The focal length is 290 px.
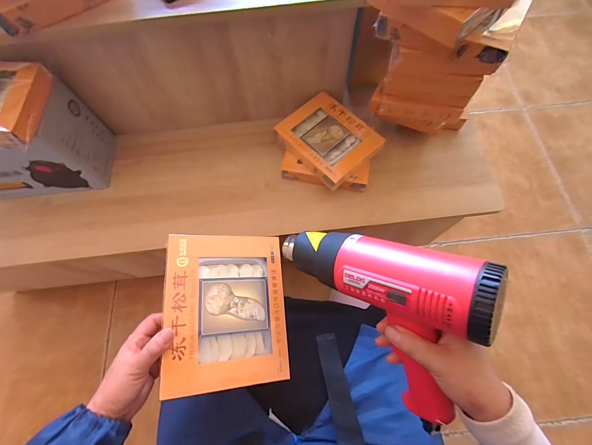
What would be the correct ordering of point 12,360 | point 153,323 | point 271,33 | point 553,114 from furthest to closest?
point 553,114 > point 12,360 > point 271,33 > point 153,323

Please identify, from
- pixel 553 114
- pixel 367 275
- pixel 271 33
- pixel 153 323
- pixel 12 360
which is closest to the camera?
pixel 367 275

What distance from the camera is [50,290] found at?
1009mm

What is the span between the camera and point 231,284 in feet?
1.30

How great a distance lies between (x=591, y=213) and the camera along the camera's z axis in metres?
1.08

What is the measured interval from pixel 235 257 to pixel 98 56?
481 mm

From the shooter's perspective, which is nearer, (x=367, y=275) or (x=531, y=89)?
(x=367, y=275)

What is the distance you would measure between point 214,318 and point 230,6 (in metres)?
0.52

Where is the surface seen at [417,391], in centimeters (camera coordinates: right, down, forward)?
(13.1, 18.2, 31.0)

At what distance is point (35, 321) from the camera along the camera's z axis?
97.2 cm

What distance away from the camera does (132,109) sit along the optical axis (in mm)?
663

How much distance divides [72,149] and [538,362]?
1.40 meters

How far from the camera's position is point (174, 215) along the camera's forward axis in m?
0.66

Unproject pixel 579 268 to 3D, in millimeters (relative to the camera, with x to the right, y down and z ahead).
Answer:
(995, 162, 1010)

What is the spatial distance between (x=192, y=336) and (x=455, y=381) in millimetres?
290

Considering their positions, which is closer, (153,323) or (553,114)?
(153,323)

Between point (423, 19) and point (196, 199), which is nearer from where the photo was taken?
point (423, 19)

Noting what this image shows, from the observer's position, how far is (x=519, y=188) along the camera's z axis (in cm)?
110.6

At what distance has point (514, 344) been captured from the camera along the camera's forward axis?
90.4 centimetres

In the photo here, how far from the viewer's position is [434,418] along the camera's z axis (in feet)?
0.98

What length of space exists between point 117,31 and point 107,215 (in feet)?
1.24

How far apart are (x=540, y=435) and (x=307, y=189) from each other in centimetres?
52.8

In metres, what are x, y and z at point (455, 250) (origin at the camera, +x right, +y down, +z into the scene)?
(0.584, 0.102, 1.051)
